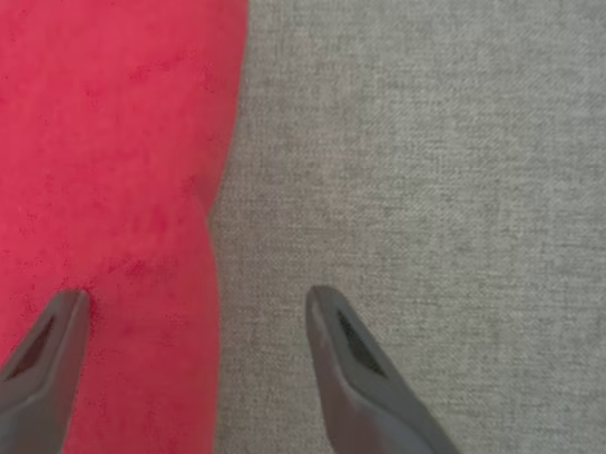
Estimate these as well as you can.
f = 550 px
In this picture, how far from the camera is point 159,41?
12.2 cm.

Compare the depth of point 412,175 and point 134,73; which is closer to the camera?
Point 134,73.

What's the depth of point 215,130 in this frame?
12.1 cm.

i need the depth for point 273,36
14.5 cm.

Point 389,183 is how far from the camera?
14.2 cm.

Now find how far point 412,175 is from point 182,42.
6.3 cm.

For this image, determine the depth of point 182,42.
12.4 cm.

